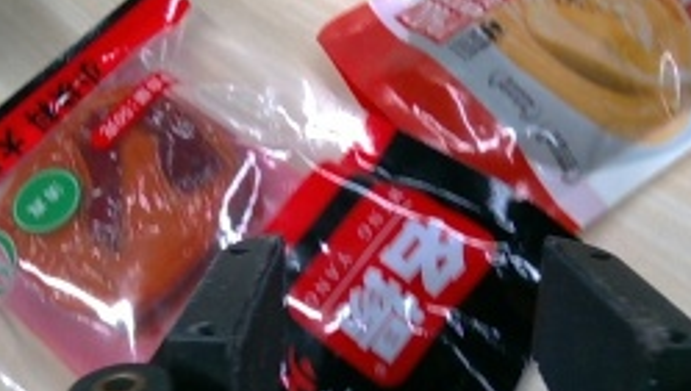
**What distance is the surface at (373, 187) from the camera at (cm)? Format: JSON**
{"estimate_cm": 14.2}

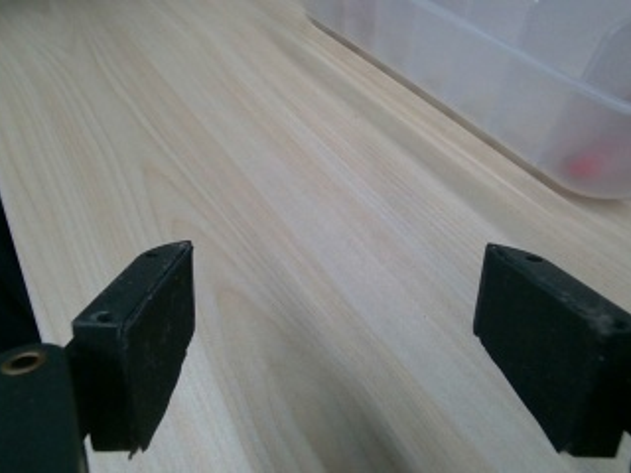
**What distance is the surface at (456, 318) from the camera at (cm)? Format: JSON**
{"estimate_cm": 15.1}

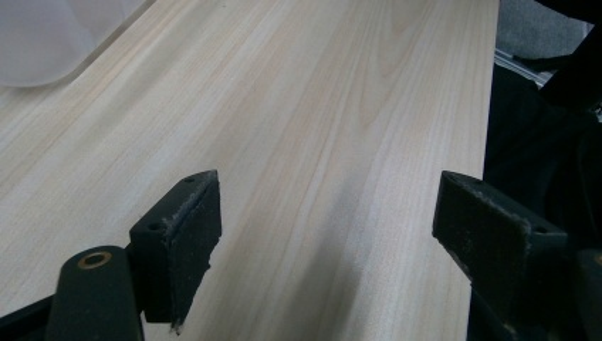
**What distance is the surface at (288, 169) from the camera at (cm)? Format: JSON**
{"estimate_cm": 14.4}

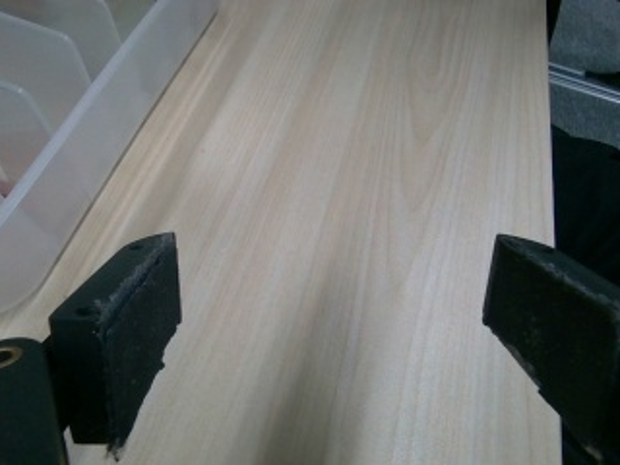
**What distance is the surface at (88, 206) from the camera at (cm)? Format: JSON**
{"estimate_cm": 17.3}

